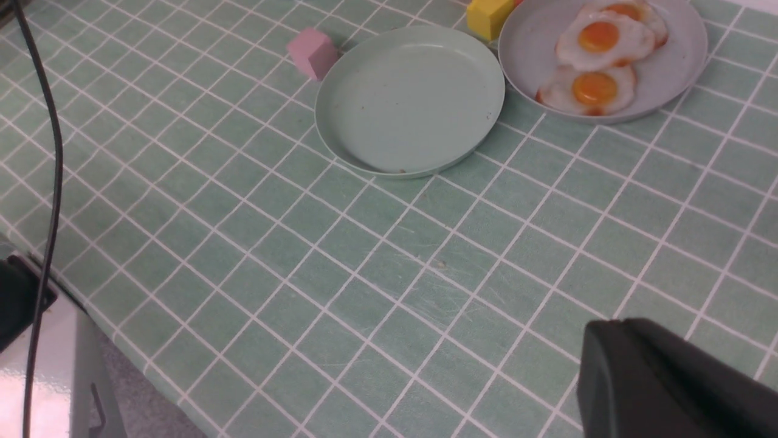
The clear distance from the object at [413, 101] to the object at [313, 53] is 1.5 cm.
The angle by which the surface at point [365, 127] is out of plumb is 88°.
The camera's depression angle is 57°.
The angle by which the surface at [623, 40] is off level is 3°.
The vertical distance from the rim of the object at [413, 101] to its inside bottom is 1.4 cm.
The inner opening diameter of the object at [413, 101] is 17.8 cm.
